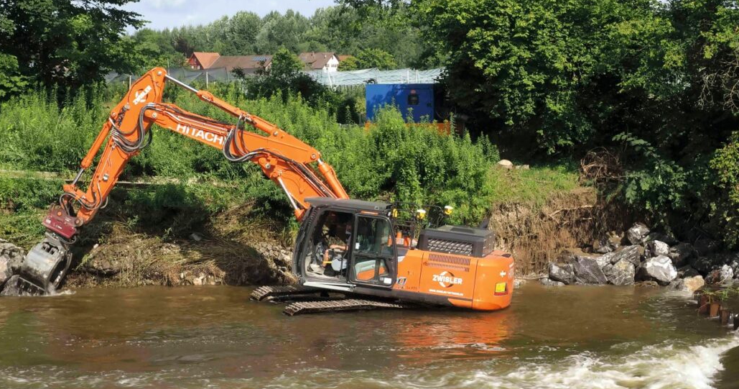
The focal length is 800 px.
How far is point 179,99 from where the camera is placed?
23986 mm

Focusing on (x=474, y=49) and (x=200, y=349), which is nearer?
(x=200, y=349)

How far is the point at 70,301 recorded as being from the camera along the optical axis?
1461 cm

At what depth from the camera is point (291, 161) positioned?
1436 centimetres

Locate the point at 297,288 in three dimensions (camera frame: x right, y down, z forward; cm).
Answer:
(-132, 173, 1473)

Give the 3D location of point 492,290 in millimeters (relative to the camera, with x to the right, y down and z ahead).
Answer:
(2054, 1609, 13368)

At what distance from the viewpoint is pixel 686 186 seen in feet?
58.0

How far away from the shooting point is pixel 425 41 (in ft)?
78.4

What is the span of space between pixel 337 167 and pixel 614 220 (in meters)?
6.52

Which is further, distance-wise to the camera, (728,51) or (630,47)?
(630,47)

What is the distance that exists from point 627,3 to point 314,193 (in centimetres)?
1117

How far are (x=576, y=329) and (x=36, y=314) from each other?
8.93 m

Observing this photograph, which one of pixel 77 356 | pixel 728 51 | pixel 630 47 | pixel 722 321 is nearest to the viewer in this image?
pixel 77 356

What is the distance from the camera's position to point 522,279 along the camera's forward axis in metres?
17.2

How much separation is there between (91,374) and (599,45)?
15.2m

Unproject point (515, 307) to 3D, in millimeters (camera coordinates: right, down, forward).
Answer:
(2614, 2021, 14331)

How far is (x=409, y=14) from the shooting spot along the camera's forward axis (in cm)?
2523

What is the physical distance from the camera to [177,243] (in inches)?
676

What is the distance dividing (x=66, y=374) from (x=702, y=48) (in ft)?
46.2

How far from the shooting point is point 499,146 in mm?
22319

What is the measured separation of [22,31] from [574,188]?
1648 cm

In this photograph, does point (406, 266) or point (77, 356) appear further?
point (406, 266)

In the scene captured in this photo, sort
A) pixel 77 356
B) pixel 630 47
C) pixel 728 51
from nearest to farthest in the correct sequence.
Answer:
pixel 77 356, pixel 728 51, pixel 630 47
